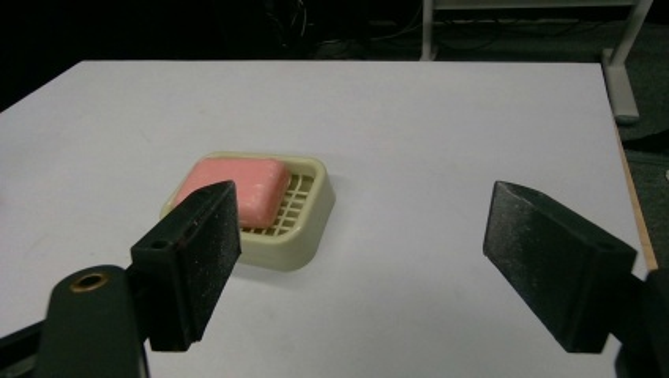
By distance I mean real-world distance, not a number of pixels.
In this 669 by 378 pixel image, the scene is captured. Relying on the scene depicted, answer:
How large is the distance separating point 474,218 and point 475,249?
0.088ft

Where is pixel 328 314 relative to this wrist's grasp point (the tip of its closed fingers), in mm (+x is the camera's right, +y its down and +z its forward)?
(-12, 71, 106)

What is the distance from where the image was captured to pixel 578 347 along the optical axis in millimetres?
71

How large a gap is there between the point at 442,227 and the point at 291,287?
116 millimetres

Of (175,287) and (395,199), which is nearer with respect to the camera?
(175,287)

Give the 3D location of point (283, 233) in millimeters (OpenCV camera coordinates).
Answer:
(-37, 32, 253)

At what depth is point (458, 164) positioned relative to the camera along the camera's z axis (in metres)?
0.286

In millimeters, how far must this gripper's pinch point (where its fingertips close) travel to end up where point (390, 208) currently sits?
159

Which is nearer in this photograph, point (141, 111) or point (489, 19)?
point (141, 111)

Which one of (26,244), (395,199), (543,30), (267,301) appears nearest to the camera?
(267,301)

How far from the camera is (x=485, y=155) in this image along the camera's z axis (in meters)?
0.289

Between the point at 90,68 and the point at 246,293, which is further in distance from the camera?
the point at 90,68

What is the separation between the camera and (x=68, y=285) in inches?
2.38

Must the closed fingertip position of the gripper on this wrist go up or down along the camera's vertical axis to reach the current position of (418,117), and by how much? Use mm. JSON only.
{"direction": "up", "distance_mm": 80}

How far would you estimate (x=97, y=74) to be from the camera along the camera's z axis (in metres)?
0.563

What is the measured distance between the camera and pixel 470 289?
214mm

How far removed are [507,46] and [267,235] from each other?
187.6cm

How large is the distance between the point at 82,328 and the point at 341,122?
321 mm

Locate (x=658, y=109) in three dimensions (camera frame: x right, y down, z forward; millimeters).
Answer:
(1241, -308, 1298)

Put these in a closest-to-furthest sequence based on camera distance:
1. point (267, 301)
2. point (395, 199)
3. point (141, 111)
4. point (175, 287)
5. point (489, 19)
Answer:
point (175, 287) → point (267, 301) → point (395, 199) → point (141, 111) → point (489, 19)

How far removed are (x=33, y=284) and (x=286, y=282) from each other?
0.718 ft

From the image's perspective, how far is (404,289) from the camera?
221mm

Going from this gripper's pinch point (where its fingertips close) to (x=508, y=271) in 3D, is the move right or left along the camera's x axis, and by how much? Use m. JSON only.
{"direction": "right", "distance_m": 0.038}

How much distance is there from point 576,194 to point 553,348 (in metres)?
0.119

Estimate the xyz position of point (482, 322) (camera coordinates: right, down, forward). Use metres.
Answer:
(0.087, 0.078, 0.200)

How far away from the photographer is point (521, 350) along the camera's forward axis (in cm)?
18.6

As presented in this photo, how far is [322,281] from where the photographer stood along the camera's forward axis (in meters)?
0.235
